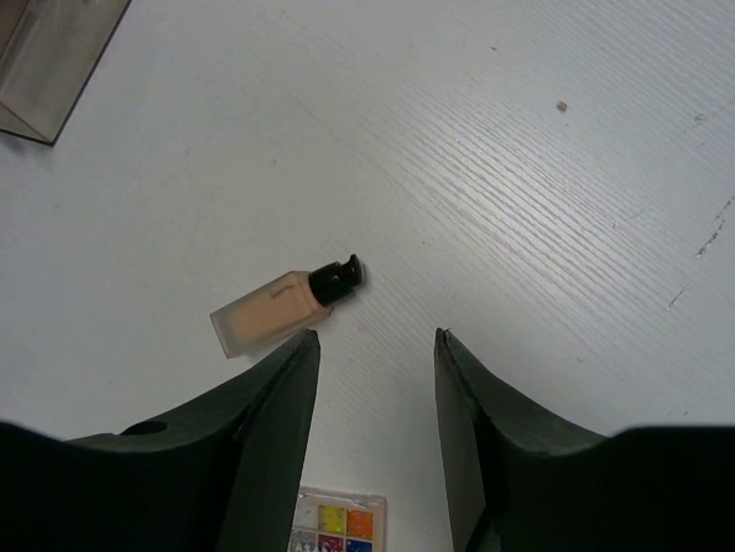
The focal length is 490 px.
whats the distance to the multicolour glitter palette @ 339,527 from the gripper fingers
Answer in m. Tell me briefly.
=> 0.214 m, roughly.
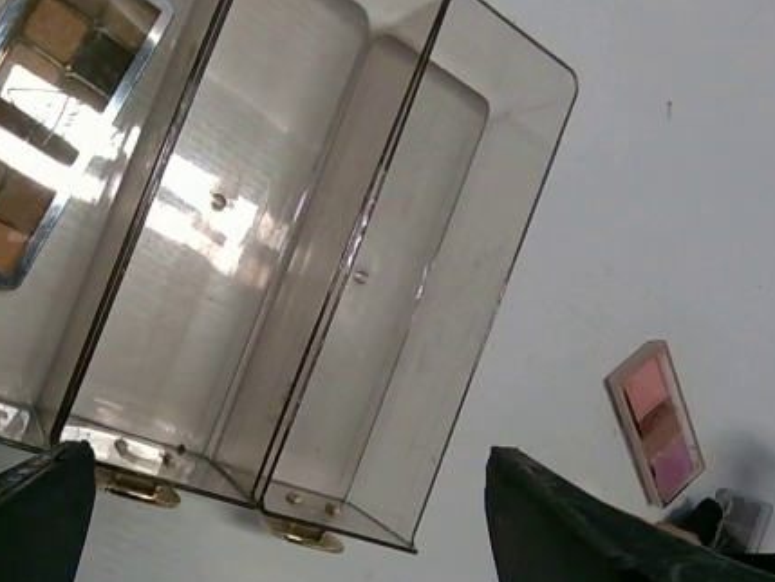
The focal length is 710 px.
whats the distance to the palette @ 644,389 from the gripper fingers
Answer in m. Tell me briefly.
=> 0.365 m, roughly.
